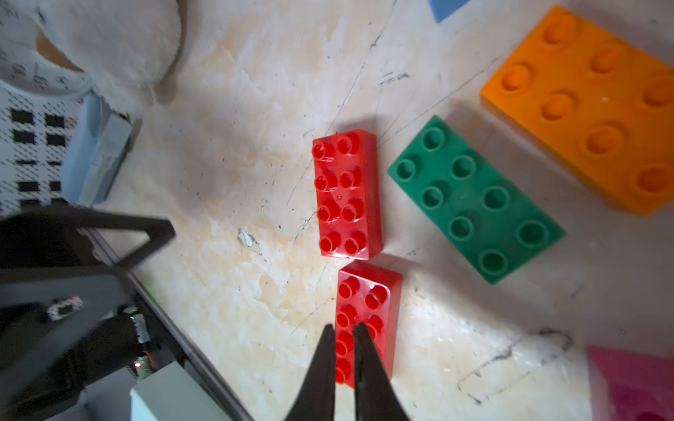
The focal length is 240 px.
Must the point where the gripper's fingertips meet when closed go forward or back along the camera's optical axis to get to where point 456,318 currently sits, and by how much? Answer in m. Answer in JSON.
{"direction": "forward", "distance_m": 0.029}

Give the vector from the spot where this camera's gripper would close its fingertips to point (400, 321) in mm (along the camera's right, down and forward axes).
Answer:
(36, 13, 45)

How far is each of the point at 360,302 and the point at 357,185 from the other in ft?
0.20

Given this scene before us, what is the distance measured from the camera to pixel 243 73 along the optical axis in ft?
0.63

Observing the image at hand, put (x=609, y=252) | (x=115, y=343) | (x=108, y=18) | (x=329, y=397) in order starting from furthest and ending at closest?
1. (x=115, y=343)
2. (x=108, y=18)
3. (x=609, y=252)
4. (x=329, y=397)

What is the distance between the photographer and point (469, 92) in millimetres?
113

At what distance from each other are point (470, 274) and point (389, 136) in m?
0.08

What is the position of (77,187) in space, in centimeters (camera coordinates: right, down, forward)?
(-38.0, -2.6, 34.2)

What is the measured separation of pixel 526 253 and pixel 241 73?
0.22 m

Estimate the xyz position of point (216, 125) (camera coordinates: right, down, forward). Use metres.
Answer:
(-0.112, -0.070, 0.216)

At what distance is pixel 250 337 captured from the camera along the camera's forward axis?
21.6 cm

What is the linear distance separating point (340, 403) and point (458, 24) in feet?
0.74

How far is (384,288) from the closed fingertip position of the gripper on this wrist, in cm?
4.0

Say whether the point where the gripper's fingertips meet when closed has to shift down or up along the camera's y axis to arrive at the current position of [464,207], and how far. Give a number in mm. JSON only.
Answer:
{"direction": "up", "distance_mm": 50}

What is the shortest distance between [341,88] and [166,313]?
13.20 inches

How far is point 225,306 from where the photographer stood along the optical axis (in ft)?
0.76

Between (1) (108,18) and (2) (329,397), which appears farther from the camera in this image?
(1) (108,18)

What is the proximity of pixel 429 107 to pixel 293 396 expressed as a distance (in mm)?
221

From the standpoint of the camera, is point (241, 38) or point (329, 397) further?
point (241, 38)

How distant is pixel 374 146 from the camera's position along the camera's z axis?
0.14 meters

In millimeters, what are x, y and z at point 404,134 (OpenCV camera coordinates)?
(36, -37, 131)

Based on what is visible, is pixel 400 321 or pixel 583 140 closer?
pixel 583 140

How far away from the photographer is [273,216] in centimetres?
18.7

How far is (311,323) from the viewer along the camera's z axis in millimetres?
176

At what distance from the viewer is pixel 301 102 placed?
16.5 centimetres

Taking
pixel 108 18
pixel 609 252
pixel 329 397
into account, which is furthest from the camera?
pixel 108 18

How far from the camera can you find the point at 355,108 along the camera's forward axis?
14.4 centimetres
